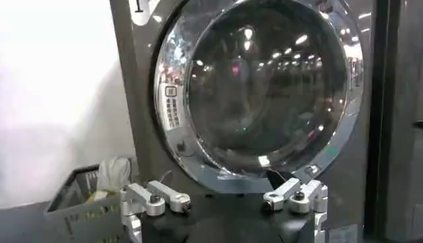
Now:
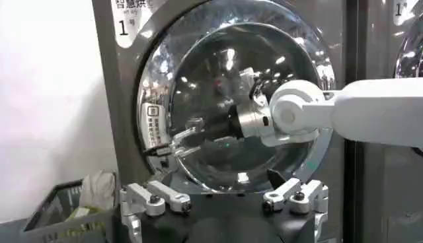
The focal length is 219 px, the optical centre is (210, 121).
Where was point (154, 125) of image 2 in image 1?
[172, 106]
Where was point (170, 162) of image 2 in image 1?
[188, 145]
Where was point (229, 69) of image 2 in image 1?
[246, 49]
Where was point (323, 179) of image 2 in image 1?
[345, 165]
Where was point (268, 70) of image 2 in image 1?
[288, 50]
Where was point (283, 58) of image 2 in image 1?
[305, 37]
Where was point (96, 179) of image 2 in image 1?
[112, 164]
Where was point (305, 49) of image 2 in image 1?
[332, 25]
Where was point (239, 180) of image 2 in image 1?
[260, 163]
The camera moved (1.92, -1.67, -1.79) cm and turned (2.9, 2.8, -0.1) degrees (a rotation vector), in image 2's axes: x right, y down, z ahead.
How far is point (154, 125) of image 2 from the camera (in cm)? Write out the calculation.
Match in image 1: (172, 106)
Lens distortion: small
Corrected for the turn = (172, 106) rotated by (-2.9, -2.8, 0.1) degrees = (161, 117)
Parallax in y = 117 - 125 = -8 px, too small to triangulate
Estimated depth ≈ 48.1 cm
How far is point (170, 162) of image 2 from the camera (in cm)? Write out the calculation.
Match in image 1: (188, 145)
Lens distortion: small
Corrected for the turn = (188, 145) rotated by (-2.9, -2.8, 0.1) degrees = (177, 156)
Parallax in x = 177 - 170 = 7 px, too small to triangulate
Estimated depth ≈ 51.0 cm
